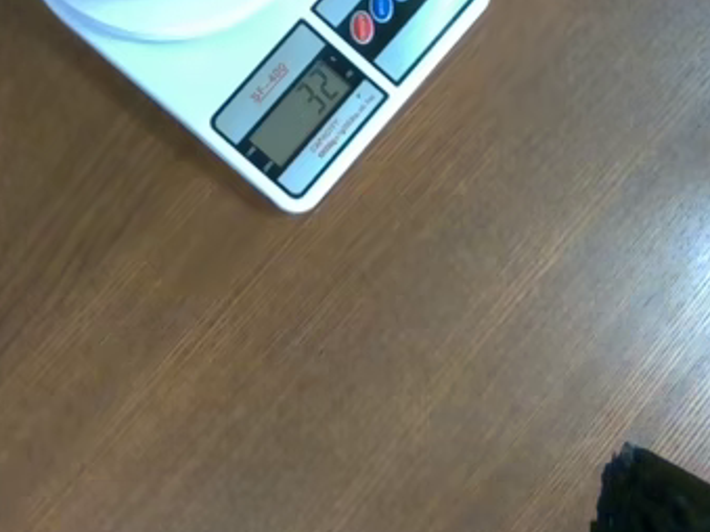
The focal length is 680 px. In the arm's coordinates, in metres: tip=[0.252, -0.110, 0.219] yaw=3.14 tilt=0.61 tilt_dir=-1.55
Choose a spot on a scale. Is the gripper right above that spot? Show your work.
Scale: at (283, 51)
Going straight down, the gripper lands at: (301, 383)
Gap right in the image ≈ -0.008 m
Gap up in the image ≈ 0.154 m
Image right, in the arm's axes = (cos(yaw), sin(yaw)) = (cos(3.14), sin(3.14)) = (-1.000, 0.002)
Image up, in the arm's axes = (-sin(yaw), cos(yaw)) = (-0.002, -1.000)
Move = gap right × image right + gap up × image up = -0.008 × (-1.000, 0.002) + 0.154 × (-0.002, -1.000) = (0.008, -0.154) m
New position = tip + move = (0.252, -0.110) + (0.008, -0.154) = (0.260, -0.264) m
Length of the move = √(0.008² + (-0.154)²) = 0.154 m
Lined up (within 0.02 m)? 0.154 ≥ 0.02, so no
